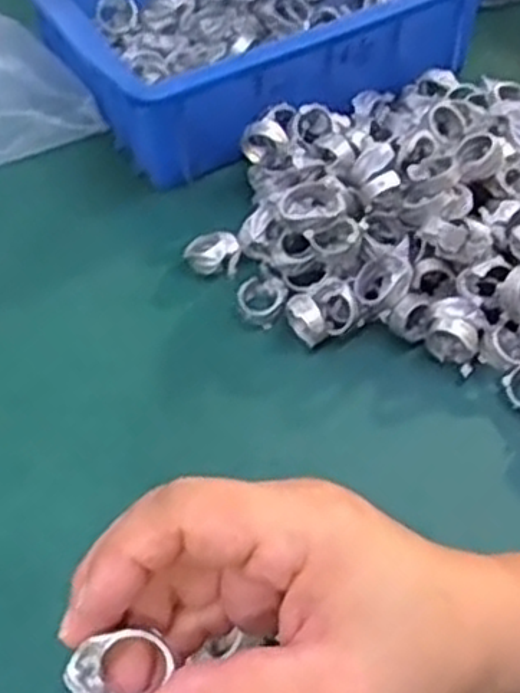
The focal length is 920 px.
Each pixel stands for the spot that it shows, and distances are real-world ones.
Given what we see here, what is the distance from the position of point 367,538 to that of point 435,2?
37.4cm

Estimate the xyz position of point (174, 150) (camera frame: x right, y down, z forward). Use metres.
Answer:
(-0.045, -0.104, 0.500)

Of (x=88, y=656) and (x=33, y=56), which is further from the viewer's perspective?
(x=33, y=56)

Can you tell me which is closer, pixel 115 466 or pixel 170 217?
pixel 115 466

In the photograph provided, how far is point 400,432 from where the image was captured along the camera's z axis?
421 millimetres

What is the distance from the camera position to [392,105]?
0.538 metres

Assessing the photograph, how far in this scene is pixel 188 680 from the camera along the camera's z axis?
9.97 inches

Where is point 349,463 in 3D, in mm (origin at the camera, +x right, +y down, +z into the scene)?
(40, 52, 410)

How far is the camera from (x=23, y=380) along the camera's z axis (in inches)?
17.62

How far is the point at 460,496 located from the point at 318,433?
7.0 cm

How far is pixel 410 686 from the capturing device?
247 millimetres

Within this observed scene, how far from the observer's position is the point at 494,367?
42.9 cm

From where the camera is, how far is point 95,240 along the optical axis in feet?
1.658

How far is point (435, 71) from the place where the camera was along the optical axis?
0.547 metres

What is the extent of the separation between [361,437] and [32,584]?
0.153 m

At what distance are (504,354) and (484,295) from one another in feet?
0.110

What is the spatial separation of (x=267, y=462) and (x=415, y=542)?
15.0cm

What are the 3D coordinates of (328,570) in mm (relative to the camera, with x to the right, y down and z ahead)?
(18, 59, 243)

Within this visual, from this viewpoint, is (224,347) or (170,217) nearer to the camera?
(224,347)

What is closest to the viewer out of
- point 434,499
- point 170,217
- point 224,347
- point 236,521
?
point 236,521

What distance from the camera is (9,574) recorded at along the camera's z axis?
38.4 centimetres

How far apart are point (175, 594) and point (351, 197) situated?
248 mm

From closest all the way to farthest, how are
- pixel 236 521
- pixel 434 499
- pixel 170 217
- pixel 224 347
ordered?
pixel 236 521 → pixel 434 499 → pixel 224 347 → pixel 170 217
